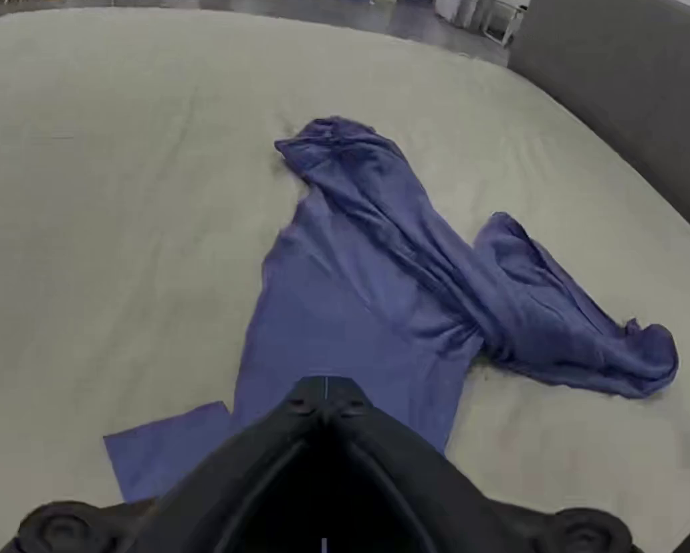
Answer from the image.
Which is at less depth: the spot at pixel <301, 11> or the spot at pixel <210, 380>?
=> Should be the spot at pixel <210, 380>.
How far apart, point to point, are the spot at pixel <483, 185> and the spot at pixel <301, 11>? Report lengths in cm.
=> The distance is about 446.0 cm.
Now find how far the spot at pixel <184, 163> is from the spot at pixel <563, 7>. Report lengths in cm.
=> I get 137.5 cm.
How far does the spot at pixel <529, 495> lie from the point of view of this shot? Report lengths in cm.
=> Approximately 25.4 cm.
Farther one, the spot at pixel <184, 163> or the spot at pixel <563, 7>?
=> The spot at pixel <563, 7> is the farther one.
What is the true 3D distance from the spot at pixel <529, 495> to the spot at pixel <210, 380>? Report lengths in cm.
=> The distance is about 26.3 cm.
